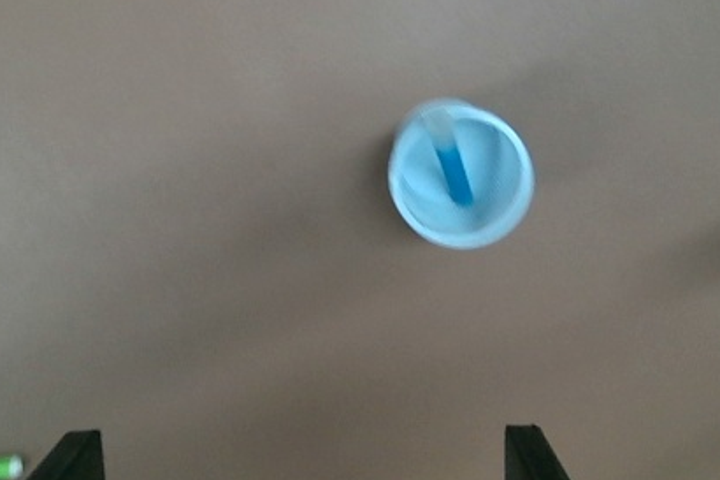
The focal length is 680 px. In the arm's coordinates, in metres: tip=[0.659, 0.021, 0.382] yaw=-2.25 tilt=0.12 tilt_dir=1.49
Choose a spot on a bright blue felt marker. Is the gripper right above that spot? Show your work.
Bright blue felt marker: pixel (438, 118)
Where the gripper would land: (378, 177)
Error right in the picture ≈ 0.044 m
Error up in the picture ≈ 0.050 m
Picture right, in the arm's axes = (cos(yaw), sin(yaw)) = (cos(-2.25), sin(-2.25)) = (-0.628, -0.778)
Picture up, in the arm's axes = (-sin(yaw), cos(yaw)) = (0.778, -0.628)
Move = error right × picture right + error up × picture up = 0.044 × (-0.628, -0.778) + 0.050 × (0.778, -0.628) = (0.011, -0.066) m
Goal = tip + move = (0.659, 0.021) + (0.011, -0.066) = (0.670, -0.045) m
Length of the move = √(0.011² + (-0.066)²) = 0.067 m
Lined up (within 0.02 m)? 0.067 ≥ 0.02, so no
